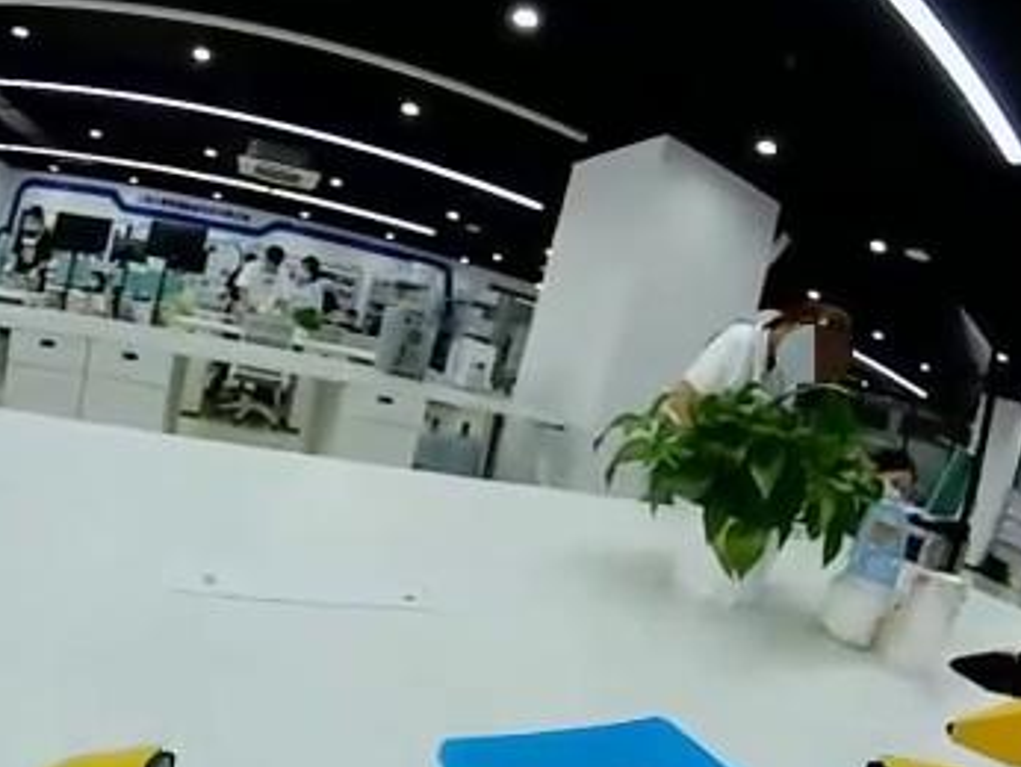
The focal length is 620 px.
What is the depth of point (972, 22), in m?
1.303
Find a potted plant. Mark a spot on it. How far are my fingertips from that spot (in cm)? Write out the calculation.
Where the fingertips would meet: at (544, 752), depth ≈ 11.6 cm
Potted plant: at (771, 464), depth ≈ 70.7 cm
Ahead = object depth - fingertip depth = 70.7 - 11.6 = 59.1 cm
Right of the fingertips ≈ 28.9 cm
Down from the fingertips ≈ -5.5 cm
Total distance = √(ahead² + right² + down²) = √(59.1² + 28.9² + (-5.5)²) = 66.0 cm
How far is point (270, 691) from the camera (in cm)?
38.4
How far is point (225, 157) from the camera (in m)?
4.708
